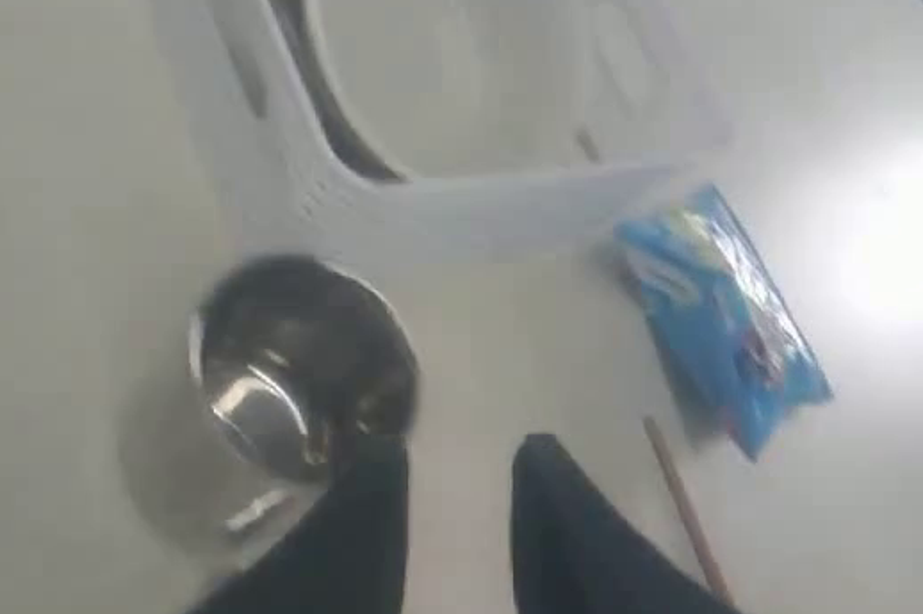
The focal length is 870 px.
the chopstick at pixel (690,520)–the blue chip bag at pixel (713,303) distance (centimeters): 10
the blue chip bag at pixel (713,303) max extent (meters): 0.12
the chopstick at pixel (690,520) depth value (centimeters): 41
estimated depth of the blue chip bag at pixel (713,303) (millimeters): 418
